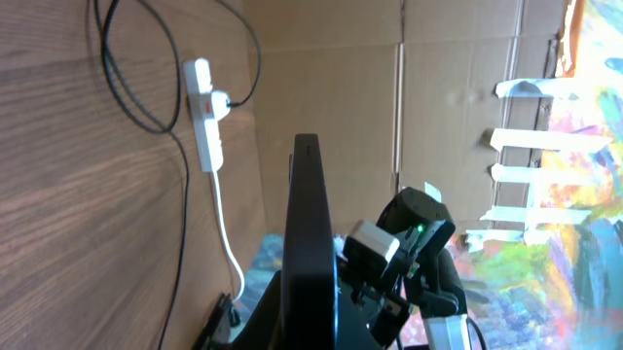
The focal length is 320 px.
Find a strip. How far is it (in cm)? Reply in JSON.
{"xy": [504, 174], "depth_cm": 97.2}
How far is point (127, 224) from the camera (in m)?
0.40
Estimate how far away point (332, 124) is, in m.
0.98
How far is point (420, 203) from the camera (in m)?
0.36
